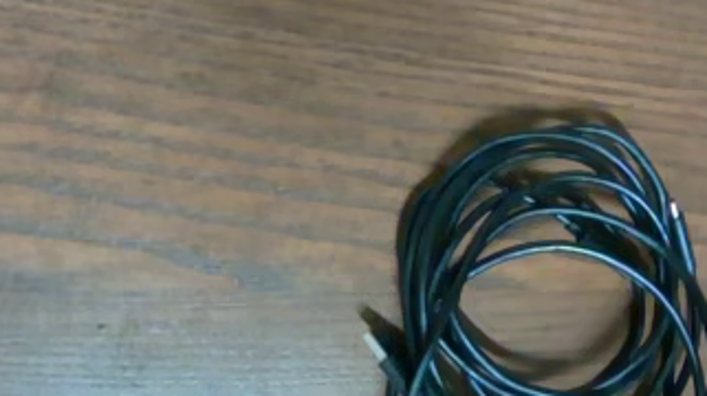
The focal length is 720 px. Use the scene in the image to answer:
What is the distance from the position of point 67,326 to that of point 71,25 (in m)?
0.108

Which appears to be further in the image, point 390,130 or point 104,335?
point 390,130

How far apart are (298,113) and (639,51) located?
154 millimetres

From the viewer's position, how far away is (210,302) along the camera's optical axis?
0.272 m

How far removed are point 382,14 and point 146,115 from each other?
9.9 cm

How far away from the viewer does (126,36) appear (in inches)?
10.62

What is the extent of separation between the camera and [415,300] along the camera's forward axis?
0.272m

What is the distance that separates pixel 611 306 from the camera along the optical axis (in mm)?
303

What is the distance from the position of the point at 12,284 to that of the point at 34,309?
0.44 inches

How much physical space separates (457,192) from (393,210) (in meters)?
0.027

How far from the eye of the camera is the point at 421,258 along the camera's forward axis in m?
0.273

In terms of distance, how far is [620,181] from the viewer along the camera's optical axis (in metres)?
0.287

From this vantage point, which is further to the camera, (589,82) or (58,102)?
(589,82)

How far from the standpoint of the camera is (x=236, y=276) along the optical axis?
27.4 centimetres

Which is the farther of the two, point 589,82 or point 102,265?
point 589,82

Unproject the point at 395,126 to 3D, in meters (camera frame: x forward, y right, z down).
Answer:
(0.287, 0.017, -0.029)

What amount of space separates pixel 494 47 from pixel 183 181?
13.6 cm

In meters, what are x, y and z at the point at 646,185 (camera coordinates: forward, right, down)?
(0.295, 0.125, -0.005)

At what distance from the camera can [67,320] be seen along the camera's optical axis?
0.263 meters

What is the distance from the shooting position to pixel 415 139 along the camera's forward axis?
0.948ft

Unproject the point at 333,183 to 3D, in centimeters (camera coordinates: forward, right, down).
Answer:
(28.2, -0.7, -0.5)
